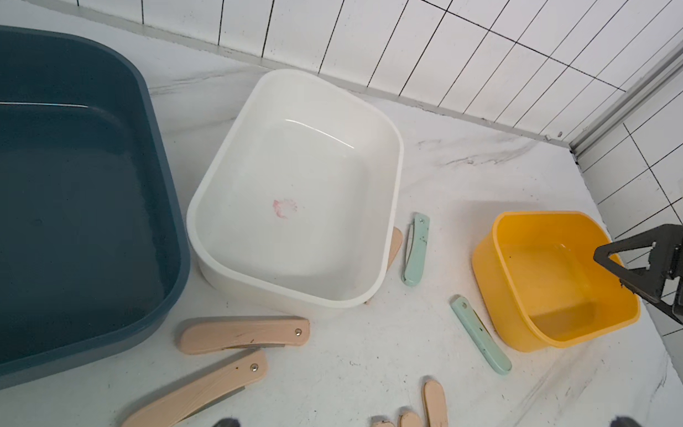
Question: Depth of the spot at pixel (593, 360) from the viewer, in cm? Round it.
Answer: 45 centimetres

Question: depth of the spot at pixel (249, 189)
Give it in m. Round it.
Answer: 0.41 metres

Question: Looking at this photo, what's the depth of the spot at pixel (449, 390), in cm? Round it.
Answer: 36 centimetres

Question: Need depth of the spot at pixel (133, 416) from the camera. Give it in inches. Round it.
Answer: 11 inches

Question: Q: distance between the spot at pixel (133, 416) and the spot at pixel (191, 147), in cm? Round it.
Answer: 23 centimetres

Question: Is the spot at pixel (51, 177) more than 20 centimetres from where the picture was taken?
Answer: yes

